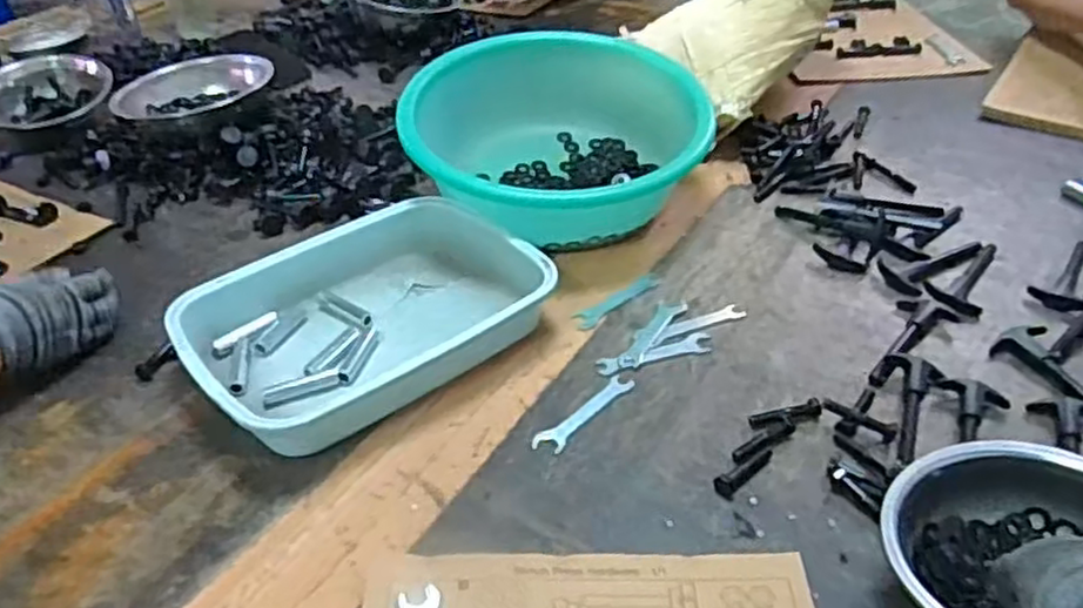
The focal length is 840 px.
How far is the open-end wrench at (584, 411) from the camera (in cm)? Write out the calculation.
Edge pixels: (535, 449), (629, 379)
Real size across the line of sight ≈ 9.9 cm
Size in the image = √((629 − 535)² + (449 − 379)²) = 117 px
Distance = focal length × real size ÷ size in the image = 840 × 9.9 ÷ 117 = 71.1 cm
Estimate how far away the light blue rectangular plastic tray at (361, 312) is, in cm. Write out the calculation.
Edge pixels: (207, 395), (520, 238)
Real size across the line of sight ≈ 33.0 cm
Size in the image = √((520 − 207)² + (395 − 238)²) = 350 px
Distance = focal length × real size ÷ size in the image = 840 × 33.0 ÷ 350 = 79.2 cm
